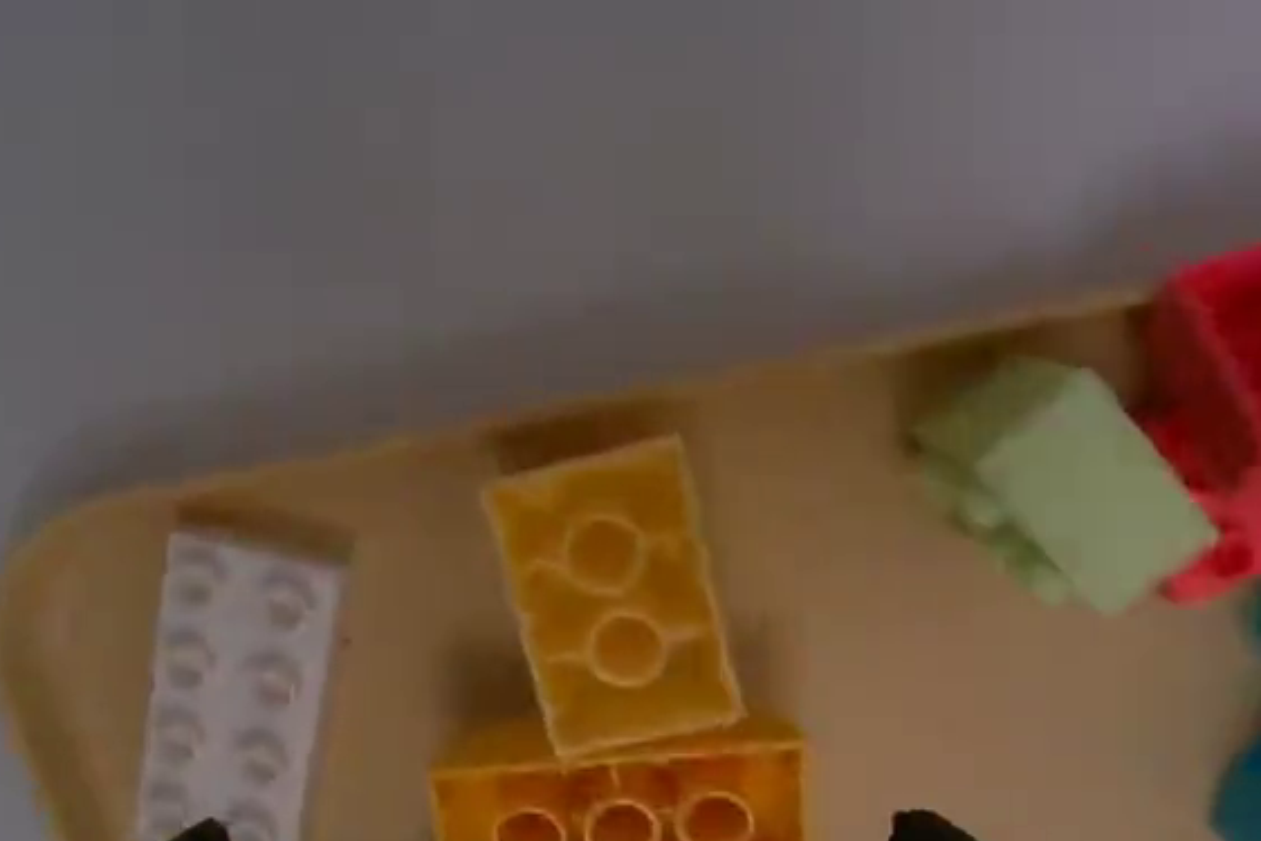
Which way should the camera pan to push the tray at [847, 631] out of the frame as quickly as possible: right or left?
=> left
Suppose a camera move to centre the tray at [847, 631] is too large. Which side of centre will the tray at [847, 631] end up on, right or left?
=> left
